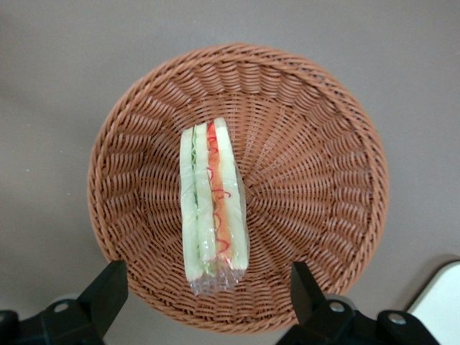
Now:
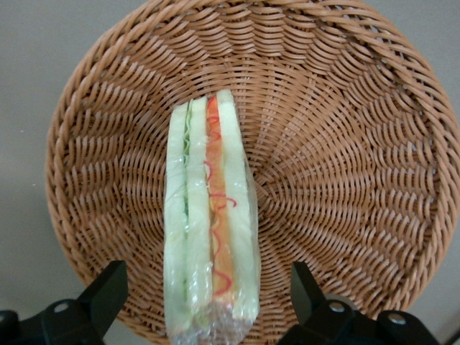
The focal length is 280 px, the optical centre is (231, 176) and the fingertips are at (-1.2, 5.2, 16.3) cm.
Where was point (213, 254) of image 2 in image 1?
[216, 228]
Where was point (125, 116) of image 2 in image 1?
[145, 138]
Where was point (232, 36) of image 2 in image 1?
[224, 80]
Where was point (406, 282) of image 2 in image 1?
[357, 254]
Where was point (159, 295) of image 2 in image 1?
[170, 279]
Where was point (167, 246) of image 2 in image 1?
[184, 224]
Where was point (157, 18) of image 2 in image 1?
[173, 71]
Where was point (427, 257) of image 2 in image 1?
[370, 234]
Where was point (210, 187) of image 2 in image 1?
[212, 185]
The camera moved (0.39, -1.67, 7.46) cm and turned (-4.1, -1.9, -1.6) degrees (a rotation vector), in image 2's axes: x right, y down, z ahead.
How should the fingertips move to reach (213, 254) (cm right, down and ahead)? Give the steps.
Same point in image 1: (216, 228)
Lens distortion: small
Corrected for the turn = (216, 228) rotated by (4.1, 1.9, 1.6) degrees = (224, 207)
Parallax in y = 207 - 254 = -47 px
Pixels from centre = 207 - 176 = 31 px
Depth = (focal length × move down - pixels from centre × move ahead) / parallax = (280 × (-1.67) - 31 × 7.46) / (-47) = (-467.6 - 231.26) / (-47) = -698.86 / (-47) = 14.9 cm
Right of the camera = (x - centre x) × depth / focal length = (213 - 231) × 14.9 / 280 = -1.0 cm
Down from the camera = (y - centre y) × depth / focal length = (254 - 176) × 14.9 / 280 = 4.2 cm
From the fingertips = (right, down, depth) - fingertips = (-1.0, 4.2, 14.9) - (-1.2, 5.2, 16.3) = (0.2, -1.0, -1.4) cm
Between the fingers? maybe
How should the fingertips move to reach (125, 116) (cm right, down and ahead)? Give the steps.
Same point in image 1: (145, 138)
Lens distortion: small
Corrected for the turn = (145, 138) rotated by (4.1, 1.9, 1.6) degrees = (155, 116)
Parallax in x = 155 - 125 = 30 px
Pixels from centre = 155 - 231 = -76 px
Depth = (focal length × move right - pixels from centre × move ahead) / parallax = (280 × 0.39 - (-76) × 7.46) / 30 = (109.2 - (-566.96)) / 30 = 676.16 / 30 = 22.5 cm
Right of the camera = (x - centre x) × depth / focal length = (125 - 231) × 22.5 / 280 = -8.5 cm
Down from the camera = (y - centre y) × depth / focal length = (116 - 176) × 22.5 / 280 = -4.8 cm
From the fingertips = (right, down, depth) - fingertips = (-8.5, -4.8, 22.5) - (-1.2, 5.2, 16.3) = (-7.3, -10.0, 6.2) cm
Between the fingers? no
